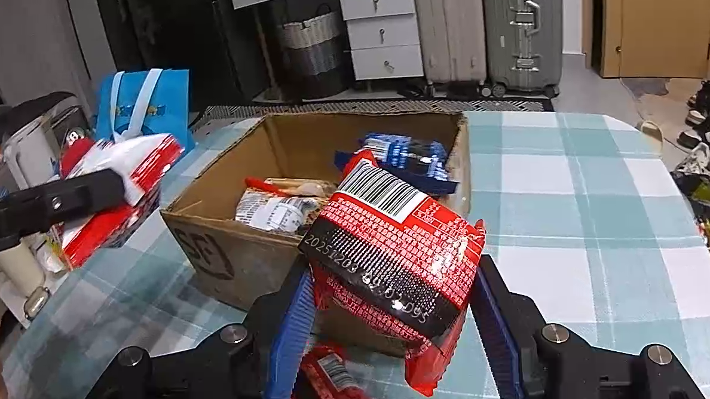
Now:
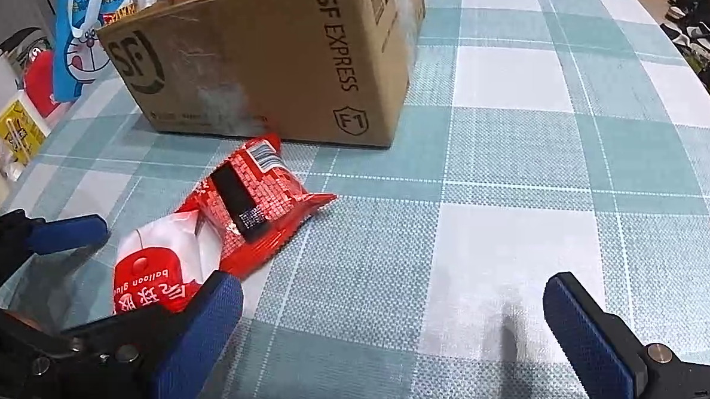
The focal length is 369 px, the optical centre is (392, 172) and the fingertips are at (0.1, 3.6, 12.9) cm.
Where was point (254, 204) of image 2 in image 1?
out of view
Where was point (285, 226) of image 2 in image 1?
out of view
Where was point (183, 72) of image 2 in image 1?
[254, 278]
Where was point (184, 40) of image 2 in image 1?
[260, 261]
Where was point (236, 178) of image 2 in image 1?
[314, 393]
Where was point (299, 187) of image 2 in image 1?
out of view
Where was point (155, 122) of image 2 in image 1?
[218, 295]
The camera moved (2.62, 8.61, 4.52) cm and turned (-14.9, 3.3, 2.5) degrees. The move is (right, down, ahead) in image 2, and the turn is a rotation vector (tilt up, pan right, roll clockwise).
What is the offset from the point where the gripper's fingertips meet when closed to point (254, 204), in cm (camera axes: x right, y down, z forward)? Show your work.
In image 1: out of view, so can't triangulate
Depth ≈ 17.6 cm
Right of the camera ≈ -7.0 cm
Down from the camera ≈ 1.7 cm
From the fingertips = (right, down, depth) − fingertips = (-7.0, 1.7, 17.6) − (0.1, 3.6, 12.9) = (-7.1, -1.9, 4.7) cm
Between the fingers? no
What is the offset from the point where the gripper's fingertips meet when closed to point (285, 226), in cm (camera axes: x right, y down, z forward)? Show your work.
In image 1: out of view, so can't triangulate
Depth ≈ 17.9 cm
Right of the camera ≈ -5.4 cm
Down from the camera ≈ 2.7 cm
From the fingertips = (right, down, depth) − fingertips = (-5.4, 2.7, 17.9) − (0.1, 3.6, 12.9) = (-5.5, -0.9, 5.0) cm
Between the fingers? no
